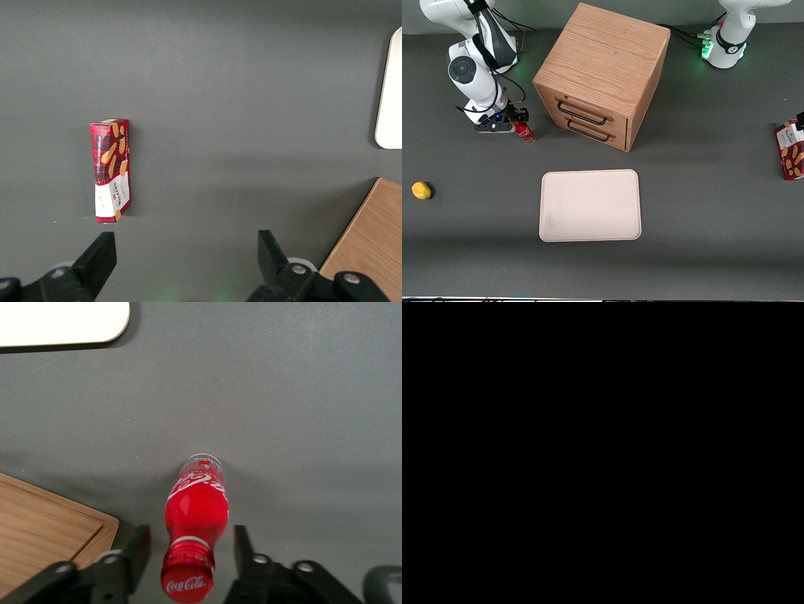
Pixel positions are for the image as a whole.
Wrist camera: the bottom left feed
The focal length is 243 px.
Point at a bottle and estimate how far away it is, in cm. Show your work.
Location: (195, 515)
Opposite edges: (166, 527), (224, 530)
Apparent span = √((224 - 166)² + (530 - 527)²) = 58 px
Real span ≈ 4.1 cm
Depth = focal length · real span / apparent span = 243 · 4.1 / 58 = 17.2 cm
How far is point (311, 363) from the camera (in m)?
0.275
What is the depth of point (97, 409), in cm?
28.6
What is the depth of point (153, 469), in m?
0.301
